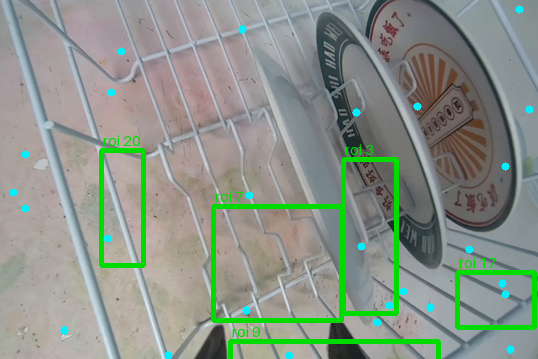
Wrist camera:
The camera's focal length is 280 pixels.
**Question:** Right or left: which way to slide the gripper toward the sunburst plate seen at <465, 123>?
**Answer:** Right.

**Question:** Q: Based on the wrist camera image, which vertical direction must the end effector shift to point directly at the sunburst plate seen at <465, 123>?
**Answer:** Up.

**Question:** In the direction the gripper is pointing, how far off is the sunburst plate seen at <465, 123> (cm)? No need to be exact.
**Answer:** 13 cm.

